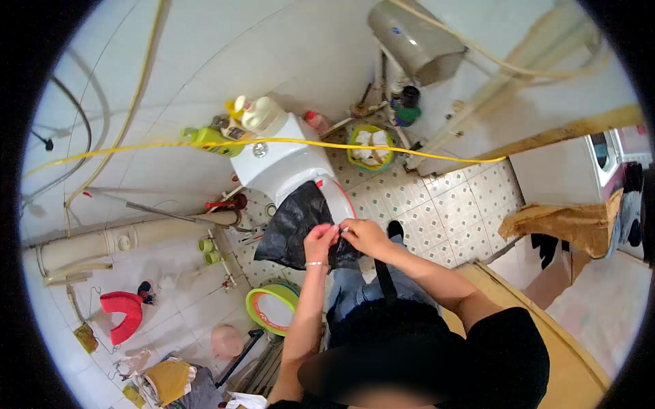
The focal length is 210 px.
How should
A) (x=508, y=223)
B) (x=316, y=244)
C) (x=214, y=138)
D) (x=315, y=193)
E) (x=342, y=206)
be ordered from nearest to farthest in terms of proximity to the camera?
(x=316, y=244)
(x=315, y=193)
(x=214, y=138)
(x=342, y=206)
(x=508, y=223)

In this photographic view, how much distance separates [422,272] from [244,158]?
779 millimetres

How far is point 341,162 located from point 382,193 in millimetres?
337

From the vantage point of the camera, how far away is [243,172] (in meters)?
0.811

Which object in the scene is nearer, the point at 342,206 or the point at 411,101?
the point at 411,101

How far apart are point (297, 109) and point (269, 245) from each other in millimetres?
619

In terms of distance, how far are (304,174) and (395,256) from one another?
71.9cm

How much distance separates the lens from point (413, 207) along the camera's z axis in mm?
1304

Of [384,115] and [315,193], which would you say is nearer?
[315,193]

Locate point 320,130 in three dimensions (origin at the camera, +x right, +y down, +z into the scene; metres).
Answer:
(-0.099, -0.456, 1.053)

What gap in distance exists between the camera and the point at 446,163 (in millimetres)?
1058

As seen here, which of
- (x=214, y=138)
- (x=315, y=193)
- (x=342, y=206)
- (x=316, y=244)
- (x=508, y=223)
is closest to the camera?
(x=316, y=244)

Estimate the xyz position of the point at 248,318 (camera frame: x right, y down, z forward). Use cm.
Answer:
(-67.3, 76.3, 130.8)

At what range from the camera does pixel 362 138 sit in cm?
107.1

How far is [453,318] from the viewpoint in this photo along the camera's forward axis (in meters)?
0.360

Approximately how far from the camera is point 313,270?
445 mm

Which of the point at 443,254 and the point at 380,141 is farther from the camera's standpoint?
the point at 443,254

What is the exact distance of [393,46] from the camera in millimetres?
320

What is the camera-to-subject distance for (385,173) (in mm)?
1319

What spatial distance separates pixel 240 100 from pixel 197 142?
241 millimetres

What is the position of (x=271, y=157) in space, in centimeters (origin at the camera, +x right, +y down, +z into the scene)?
(-27.3, -23.3, 79.4)

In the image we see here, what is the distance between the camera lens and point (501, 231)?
1216 mm

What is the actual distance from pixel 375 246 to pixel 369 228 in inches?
1.63
